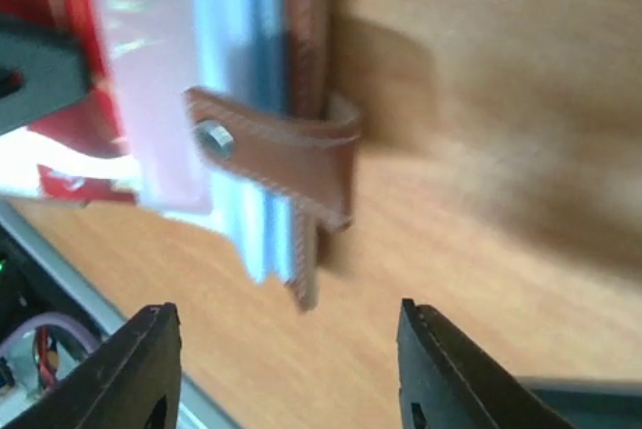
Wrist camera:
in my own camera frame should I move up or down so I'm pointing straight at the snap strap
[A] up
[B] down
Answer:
A
